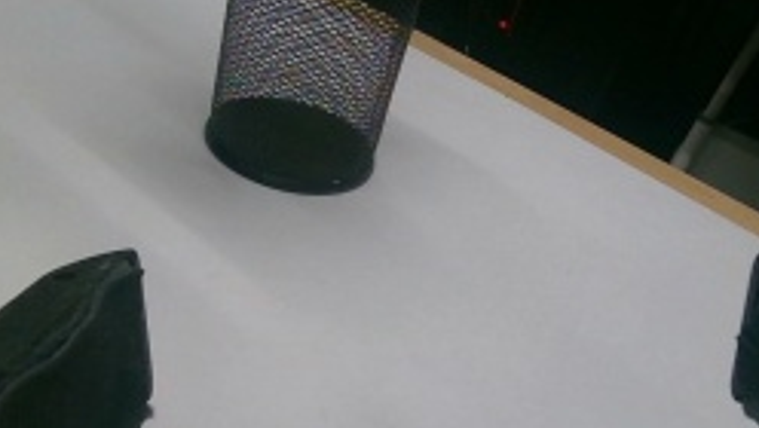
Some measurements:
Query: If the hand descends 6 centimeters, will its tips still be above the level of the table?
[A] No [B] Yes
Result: [B]
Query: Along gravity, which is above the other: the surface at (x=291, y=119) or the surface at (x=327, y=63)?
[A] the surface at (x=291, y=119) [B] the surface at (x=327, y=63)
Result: [B]
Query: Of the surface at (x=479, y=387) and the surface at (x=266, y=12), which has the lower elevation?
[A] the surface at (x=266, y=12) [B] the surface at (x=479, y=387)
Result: [B]
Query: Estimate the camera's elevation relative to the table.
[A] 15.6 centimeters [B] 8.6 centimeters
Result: [A]
